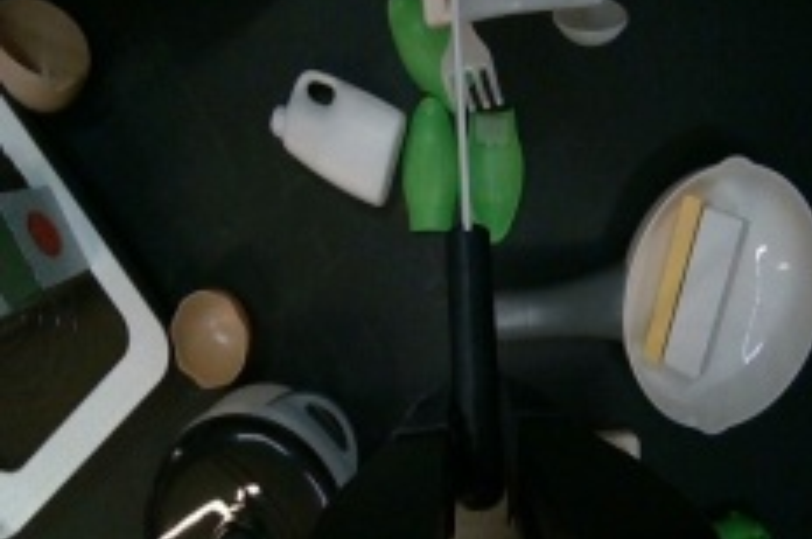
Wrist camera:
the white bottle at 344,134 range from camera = 0.289 m
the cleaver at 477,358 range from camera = 0.124 m
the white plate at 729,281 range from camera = 0.307 m
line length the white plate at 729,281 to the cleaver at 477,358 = 0.240 m
